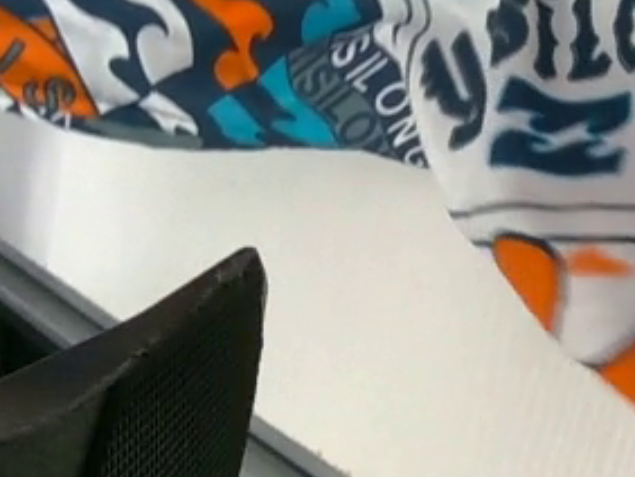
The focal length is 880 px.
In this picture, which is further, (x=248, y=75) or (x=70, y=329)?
(x=70, y=329)

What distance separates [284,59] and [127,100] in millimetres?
78

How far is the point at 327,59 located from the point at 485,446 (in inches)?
6.34

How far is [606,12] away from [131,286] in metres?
0.316

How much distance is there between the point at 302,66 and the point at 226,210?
0.361 ft

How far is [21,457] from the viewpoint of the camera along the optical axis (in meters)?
0.075

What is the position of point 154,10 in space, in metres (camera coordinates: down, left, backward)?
(-0.095, 0.066, -0.371)

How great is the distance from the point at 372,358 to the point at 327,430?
0.043 m

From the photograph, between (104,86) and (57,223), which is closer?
(104,86)

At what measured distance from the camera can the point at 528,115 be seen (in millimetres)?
262

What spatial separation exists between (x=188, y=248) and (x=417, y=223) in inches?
6.05

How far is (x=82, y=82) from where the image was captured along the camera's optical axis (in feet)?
1.295

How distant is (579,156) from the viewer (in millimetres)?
251

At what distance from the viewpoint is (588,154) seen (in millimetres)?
250

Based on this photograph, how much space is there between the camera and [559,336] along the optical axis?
234mm

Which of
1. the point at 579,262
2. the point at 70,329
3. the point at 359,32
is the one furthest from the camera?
the point at 70,329

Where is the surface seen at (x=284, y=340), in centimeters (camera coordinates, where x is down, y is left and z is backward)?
(4.6, 1.3, -41.0)

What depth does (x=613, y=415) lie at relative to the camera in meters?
0.290

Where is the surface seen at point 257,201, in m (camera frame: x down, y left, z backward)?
(-0.018, 0.027, -0.421)

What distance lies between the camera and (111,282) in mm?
515

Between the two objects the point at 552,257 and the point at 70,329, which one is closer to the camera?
the point at 552,257

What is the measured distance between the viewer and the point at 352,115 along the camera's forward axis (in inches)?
13.53

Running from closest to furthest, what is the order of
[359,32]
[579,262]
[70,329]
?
[579,262], [359,32], [70,329]
